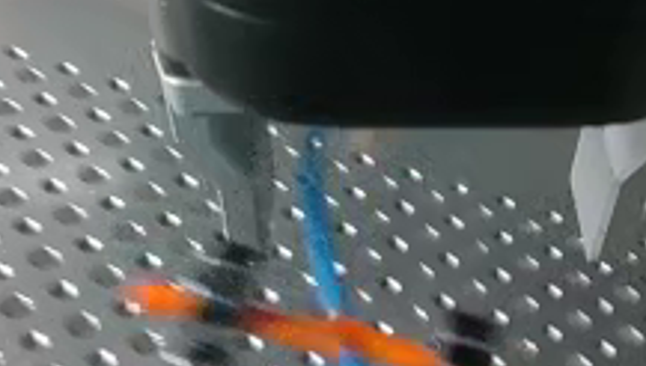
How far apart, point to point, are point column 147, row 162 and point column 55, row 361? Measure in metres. ~0.088 metres
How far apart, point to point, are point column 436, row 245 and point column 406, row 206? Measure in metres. ~0.022 metres
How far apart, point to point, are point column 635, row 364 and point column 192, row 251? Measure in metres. ~0.159 metres
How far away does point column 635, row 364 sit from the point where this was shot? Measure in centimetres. The depth is 31.2 centimetres.
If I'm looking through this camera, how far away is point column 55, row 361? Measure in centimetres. Estimated at 26.5 centimetres.
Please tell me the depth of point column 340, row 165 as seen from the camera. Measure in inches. 13.8 inches from the camera.
